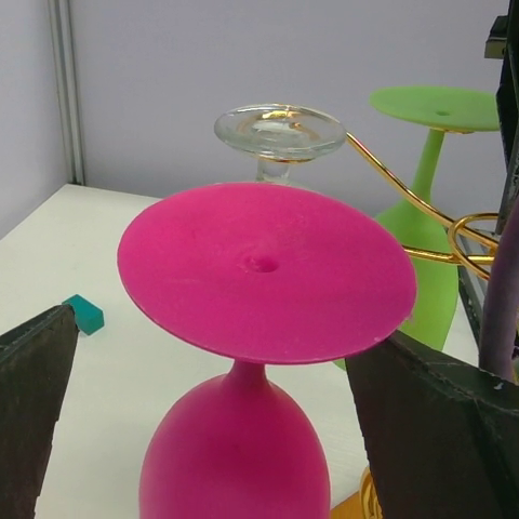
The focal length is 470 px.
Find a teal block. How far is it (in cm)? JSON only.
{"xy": [90, 316], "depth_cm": 57.2}
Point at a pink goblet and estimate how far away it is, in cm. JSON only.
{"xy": [265, 270], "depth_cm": 12.1}
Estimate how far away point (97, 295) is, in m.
0.64
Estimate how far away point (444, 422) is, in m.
0.08
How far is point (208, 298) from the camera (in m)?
0.11
